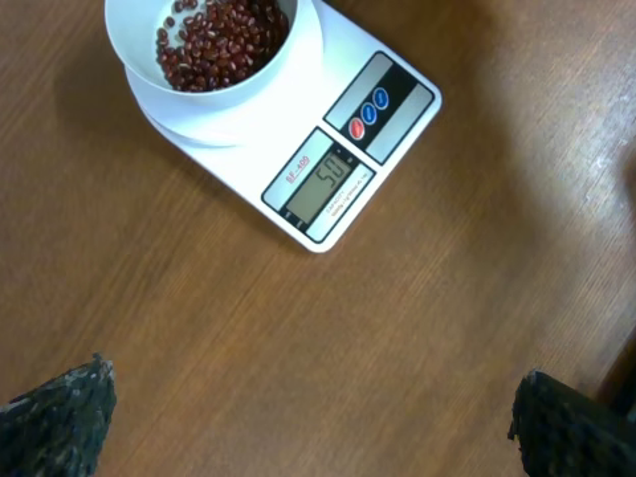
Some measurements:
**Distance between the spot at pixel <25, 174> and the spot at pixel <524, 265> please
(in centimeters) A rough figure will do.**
distance from the spot at pixel <25, 174> to the spot at pixel <524, 265> is roughly 40 cm

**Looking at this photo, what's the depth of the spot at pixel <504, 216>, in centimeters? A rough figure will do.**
The camera is separated from the spot at pixel <504, 216> by 32 cm.

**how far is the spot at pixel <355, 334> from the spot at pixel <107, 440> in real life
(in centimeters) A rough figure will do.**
Going straight from the spot at pixel <107, 440> to the spot at pixel <355, 334> covers 20 cm.

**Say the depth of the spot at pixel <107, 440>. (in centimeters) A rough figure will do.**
The spot at pixel <107, 440> sits 32 cm from the camera.

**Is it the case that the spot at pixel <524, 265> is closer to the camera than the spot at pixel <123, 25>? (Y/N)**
N

